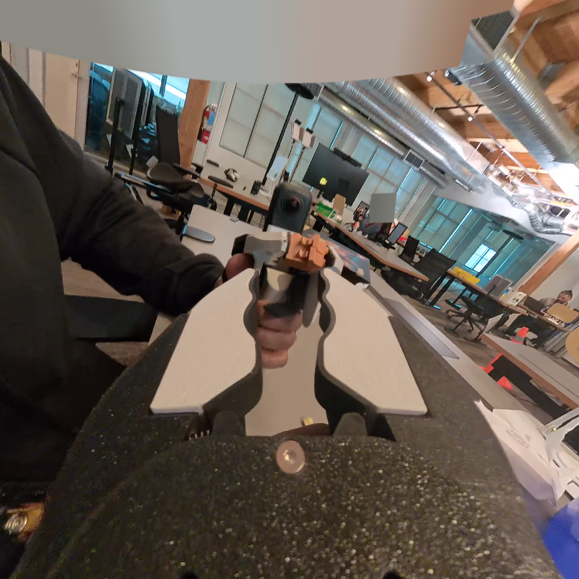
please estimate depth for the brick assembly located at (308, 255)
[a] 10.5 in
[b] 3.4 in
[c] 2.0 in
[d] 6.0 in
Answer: [d]
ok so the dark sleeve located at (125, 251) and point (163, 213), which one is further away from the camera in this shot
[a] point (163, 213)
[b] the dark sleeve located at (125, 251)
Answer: [a]
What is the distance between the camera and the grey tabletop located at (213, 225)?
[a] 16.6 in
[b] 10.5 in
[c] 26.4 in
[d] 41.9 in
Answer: [c]
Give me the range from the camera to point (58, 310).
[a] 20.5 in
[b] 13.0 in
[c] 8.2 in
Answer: [c]
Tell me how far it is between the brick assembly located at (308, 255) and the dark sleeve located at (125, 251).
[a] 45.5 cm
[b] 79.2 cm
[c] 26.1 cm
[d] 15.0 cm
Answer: [c]
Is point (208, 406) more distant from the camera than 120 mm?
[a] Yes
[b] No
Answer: [b]
